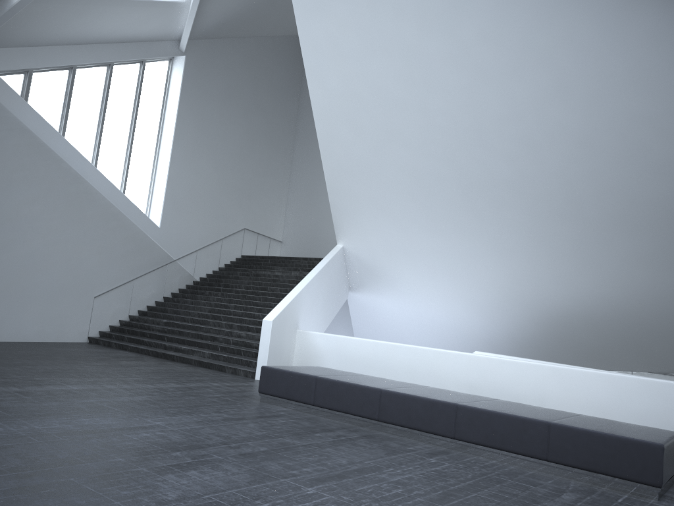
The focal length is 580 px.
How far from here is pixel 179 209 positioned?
19786 millimetres

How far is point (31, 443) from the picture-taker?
211 inches

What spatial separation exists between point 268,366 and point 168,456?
394 centimetres

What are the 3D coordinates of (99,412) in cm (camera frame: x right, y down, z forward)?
(-288, 193, 705)

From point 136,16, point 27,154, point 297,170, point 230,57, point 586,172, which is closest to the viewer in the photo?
point 586,172

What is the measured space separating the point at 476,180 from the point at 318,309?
5.76 meters

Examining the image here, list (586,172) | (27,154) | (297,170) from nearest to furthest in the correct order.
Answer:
(586,172) < (27,154) < (297,170)

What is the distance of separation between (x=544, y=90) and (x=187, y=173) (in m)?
13.3

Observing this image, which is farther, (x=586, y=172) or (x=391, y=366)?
(x=391, y=366)

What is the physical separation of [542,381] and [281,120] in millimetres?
18718

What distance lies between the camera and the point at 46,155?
1469 centimetres

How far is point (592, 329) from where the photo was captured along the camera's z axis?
13.3m

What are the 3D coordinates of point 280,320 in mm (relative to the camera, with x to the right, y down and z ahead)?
(-1239, 1485, 12847)

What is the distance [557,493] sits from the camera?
18.9ft

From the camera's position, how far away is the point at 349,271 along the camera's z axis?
18.9m

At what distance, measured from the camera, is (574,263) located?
1229 cm

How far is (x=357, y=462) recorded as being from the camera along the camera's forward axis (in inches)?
240

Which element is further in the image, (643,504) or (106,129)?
(106,129)

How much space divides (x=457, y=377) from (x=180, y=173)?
1240 cm

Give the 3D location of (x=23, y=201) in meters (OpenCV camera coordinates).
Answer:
(-7.62, -1.25, 14.18)

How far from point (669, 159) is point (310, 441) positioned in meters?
7.25

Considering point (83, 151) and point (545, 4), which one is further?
point (83, 151)

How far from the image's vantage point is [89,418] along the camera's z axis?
6.67m
